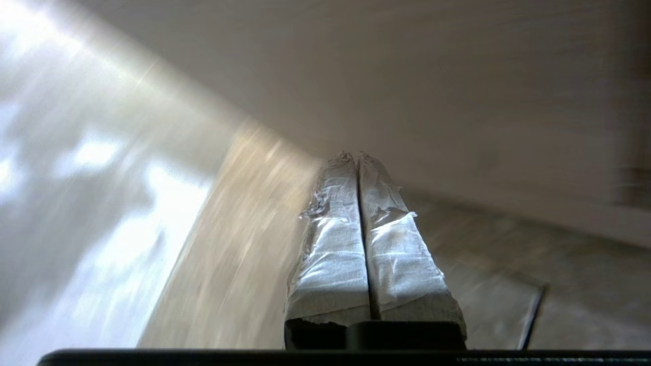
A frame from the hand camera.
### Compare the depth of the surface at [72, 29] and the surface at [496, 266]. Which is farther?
surface at [72, 29]

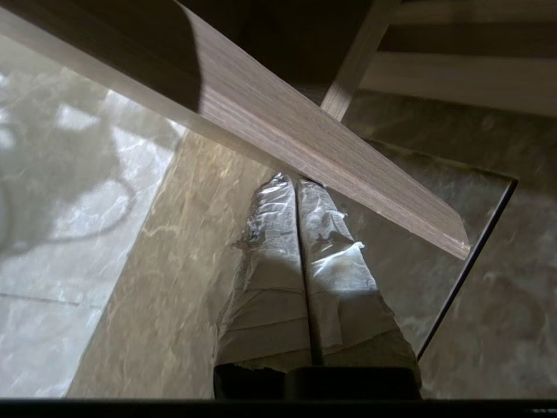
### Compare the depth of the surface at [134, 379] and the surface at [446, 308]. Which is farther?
surface at [134, 379]

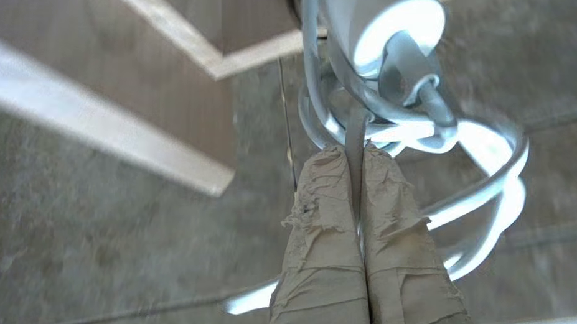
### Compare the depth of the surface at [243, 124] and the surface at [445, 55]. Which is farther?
surface at [243, 124]

